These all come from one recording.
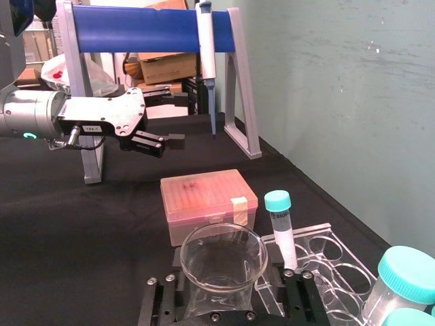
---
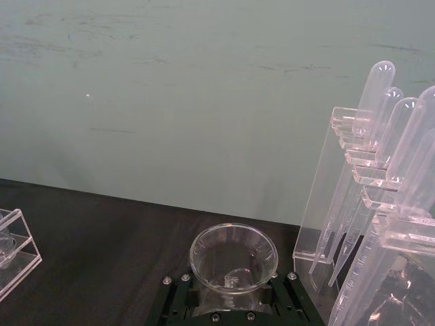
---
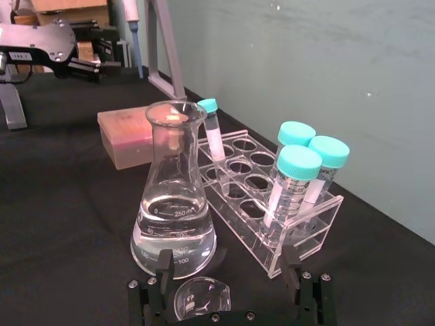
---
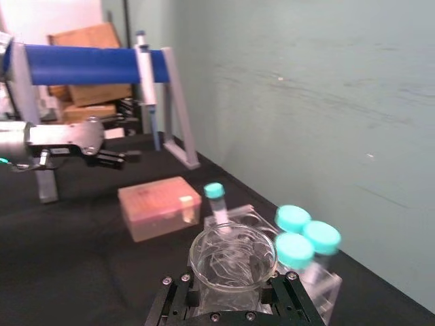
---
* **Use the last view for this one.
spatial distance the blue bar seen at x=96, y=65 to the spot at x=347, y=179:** 633 mm
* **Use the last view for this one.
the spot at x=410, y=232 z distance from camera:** 581 mm
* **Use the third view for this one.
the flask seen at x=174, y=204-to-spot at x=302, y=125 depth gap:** 41 mm
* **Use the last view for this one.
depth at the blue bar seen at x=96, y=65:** 508 mm
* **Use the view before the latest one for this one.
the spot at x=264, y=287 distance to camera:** 251 mm
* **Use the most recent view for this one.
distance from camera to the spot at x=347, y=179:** 679 mm
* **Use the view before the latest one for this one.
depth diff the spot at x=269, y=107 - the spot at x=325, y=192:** 581 mm
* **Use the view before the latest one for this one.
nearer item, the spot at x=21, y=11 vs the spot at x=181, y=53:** The spot at x=181, y=53
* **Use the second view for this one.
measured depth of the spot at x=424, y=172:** 111 mm
